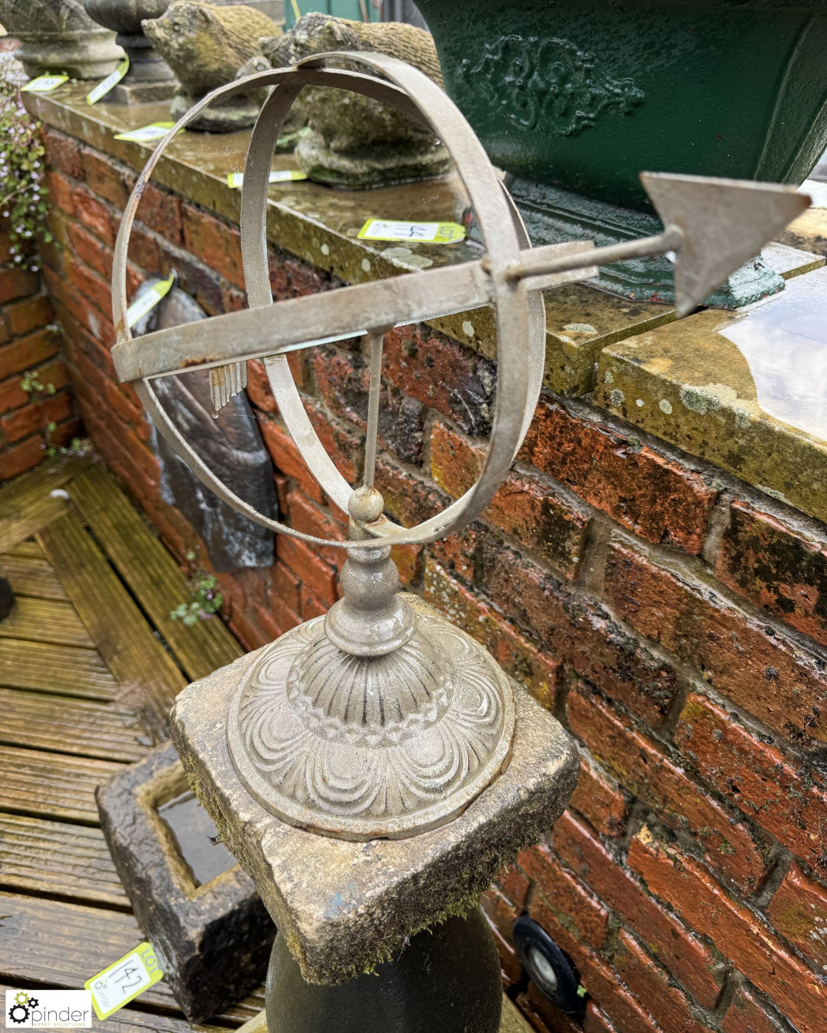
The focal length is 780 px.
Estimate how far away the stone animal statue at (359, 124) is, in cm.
115.5
